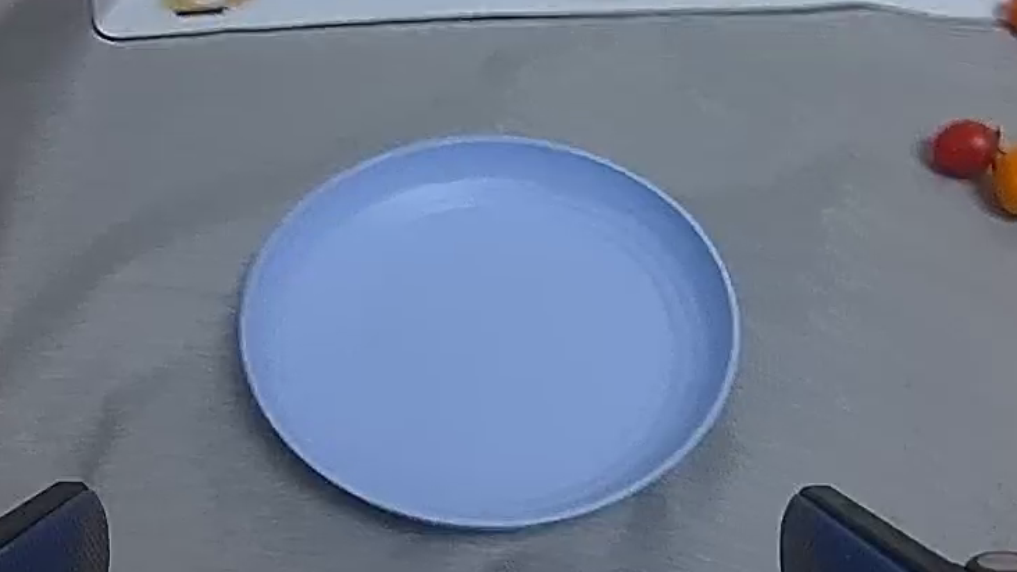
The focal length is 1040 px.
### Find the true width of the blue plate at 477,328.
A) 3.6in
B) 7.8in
B

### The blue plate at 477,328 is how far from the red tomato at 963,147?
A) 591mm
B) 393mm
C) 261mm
C

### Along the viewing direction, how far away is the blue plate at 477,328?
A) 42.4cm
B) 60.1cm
A

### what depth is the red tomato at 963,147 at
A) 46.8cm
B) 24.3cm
A

